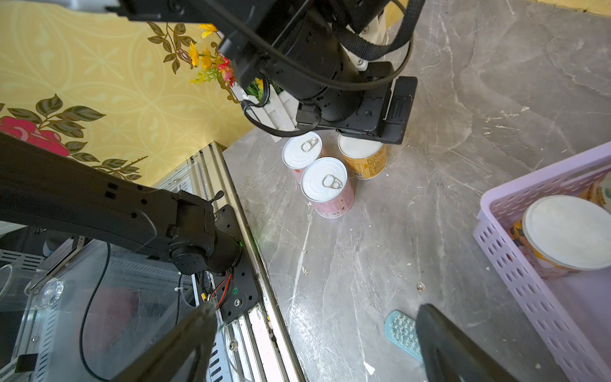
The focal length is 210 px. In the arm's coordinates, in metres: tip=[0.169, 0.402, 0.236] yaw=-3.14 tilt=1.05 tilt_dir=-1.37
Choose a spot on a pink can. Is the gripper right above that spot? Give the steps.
Pink can: pixel (327, 190)
Going straight down, the gripper lands at: (368, 328)
Offset right in the image ~ -0.031 m
Offset up in the image ~ 0.164 m
Image right, in the arm's axes = (cos(yaw), sin(yaw)) = (cos(-3.14), sin(-3.14)) = (-1.000, -0.002)
Image up, in the arm's axes = (-sin(yaw), cos(yaw)) = (0.002, -1.000)
Move = offset right * image right + offset up * image up = -0.031 * (-1.000, -0.002) + 0.164 * (0.002, -1.000) = (0.031, -0.164) m
Target = tip + move = (0.169, 0.402) + (0.031, -0.164) = (0.200, 0.238) m
Length of the move = sqrt(0.031**2 + (-0.164)**2) = 0.167 m
Lined up (within 0.02 m)? 0.167 >= 0.02, so no
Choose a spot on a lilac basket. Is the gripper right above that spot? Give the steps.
Lilac basket: pixel (563, 324)
Going straight down, the gripper lands at: (368, 328)
Offset right in the image ~ 0.164 m
Offset up in the image ~ 0.002 m
Image right, in the arm's axes = (cos(yaw), sin(yaw)) = (cos(-3.14), sin(-3.14)) = (-1.000, -0.002)
Image up, in the arm's axes = (-sin(yaw), cos(yaw)) = (0.002, -1.000)
Move = offset right * image right + offset up * image up = 0.164 * (-1.000, -0.002) + 0.002 * (0.002, -1.000) = (-0.164, -0.002) m
Target = tip + move = (0.169, 0.402) + (-0.164, -0.002) = (0.005, 0.400) m
Length of the move = sqrt((-0.164)**2 + (-0.002)**2) = 0.164 m
Lined up (within 0.02 m)? 0.164 >= 0.02, so no
